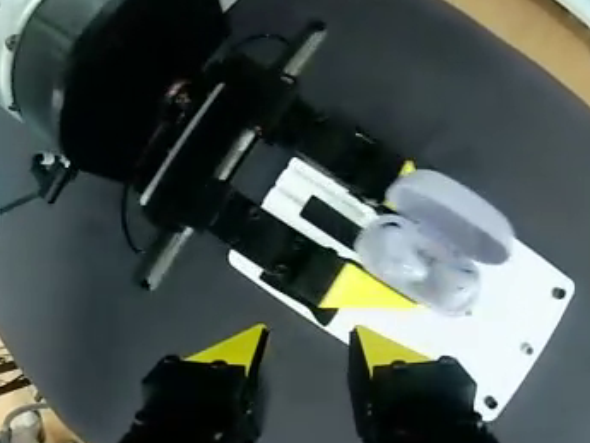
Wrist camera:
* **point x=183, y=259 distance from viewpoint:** 0.33 m
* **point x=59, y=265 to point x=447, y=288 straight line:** 0.40 m
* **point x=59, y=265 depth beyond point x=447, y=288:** 0.23 m
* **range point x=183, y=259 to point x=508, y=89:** 0.36 m
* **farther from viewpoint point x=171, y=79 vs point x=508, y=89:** point x=508, y=89
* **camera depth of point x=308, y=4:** 0.34 m
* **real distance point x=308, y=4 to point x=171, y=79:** 0.31 m
